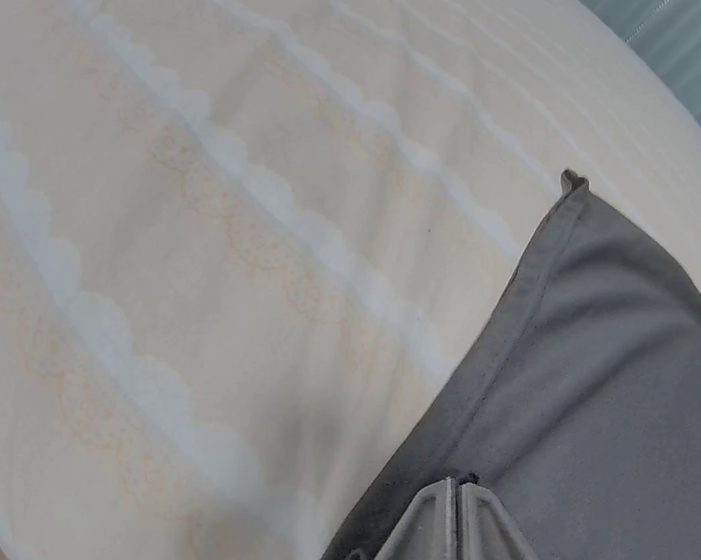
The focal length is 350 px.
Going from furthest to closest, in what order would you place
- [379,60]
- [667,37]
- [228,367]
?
1. [667,37]
2. [379,60]
3. [228,367]

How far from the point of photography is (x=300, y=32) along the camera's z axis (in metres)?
0.200

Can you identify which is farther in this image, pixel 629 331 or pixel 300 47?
pixel 300 47

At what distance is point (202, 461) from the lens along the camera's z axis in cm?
9.6

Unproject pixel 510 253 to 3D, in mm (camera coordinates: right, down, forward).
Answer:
(78, -15, 161)

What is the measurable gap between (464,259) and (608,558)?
0.509 ft

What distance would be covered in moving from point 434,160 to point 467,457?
14.4cm

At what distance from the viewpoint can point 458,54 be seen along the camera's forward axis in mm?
246

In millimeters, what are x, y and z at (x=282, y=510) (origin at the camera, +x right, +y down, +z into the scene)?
(-24, 67, 94)

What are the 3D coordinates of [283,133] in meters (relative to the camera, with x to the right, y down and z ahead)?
(-0.033, -0.066, 0.158)

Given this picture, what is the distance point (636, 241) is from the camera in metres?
0.184

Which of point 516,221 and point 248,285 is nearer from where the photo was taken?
point 248,285

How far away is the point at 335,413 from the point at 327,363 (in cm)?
1.7

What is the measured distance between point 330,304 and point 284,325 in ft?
0.058

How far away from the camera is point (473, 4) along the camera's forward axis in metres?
0.328

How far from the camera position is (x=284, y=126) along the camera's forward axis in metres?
0.160

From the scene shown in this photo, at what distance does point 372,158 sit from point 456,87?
109 mm

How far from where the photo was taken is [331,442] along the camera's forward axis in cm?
10.6

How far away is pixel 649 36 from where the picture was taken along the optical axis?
837 millimetres

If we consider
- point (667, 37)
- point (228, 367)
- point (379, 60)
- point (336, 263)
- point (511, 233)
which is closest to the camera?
point (228, 367)

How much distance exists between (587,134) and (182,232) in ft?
1.052

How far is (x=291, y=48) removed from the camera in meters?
0.189

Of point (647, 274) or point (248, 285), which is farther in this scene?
point (647, 274)
